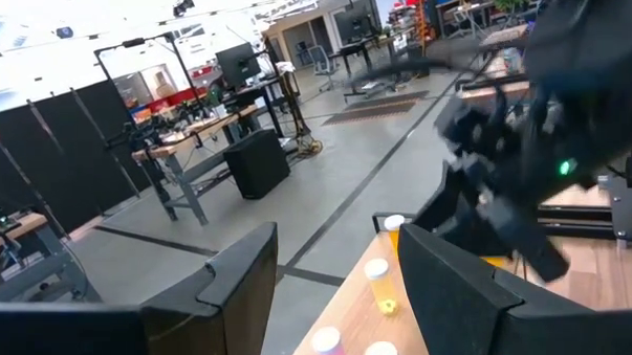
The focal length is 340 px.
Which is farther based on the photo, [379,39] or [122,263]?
[379,39]

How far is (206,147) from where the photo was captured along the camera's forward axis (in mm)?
3922

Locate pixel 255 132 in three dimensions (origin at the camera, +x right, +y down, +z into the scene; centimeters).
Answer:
(-65.7, -48.6, 366.8)

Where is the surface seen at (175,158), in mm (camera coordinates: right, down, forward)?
(-1378, -185, 3311)

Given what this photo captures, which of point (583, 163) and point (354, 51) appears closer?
point (583, 163)

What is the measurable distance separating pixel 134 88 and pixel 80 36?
127.7 cm

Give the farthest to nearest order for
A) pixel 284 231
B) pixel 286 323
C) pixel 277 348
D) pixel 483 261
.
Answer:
pixel 284 231
pixel 286 323
pixel 277 348
pixel 483 261

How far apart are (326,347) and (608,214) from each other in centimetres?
59.0

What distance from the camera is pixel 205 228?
10.670ft

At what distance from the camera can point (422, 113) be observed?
13.866ft

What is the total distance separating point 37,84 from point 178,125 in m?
1.97

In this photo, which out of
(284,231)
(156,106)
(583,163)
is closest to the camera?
(583,163)

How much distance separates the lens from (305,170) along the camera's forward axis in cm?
380.4

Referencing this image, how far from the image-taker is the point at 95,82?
4306mm

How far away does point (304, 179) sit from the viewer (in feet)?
11.70

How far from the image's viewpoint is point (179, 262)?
2.80 metres

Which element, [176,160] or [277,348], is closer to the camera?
[277,348]

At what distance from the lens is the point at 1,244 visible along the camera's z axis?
211.7cm

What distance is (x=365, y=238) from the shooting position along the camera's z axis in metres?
2.28

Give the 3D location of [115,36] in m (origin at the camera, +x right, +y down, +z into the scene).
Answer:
(-2.894, -2.045, 4.854)

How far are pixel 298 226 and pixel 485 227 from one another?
250.2cm

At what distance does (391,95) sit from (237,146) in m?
2.86

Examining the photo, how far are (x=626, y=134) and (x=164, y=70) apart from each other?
496.2 centimetres
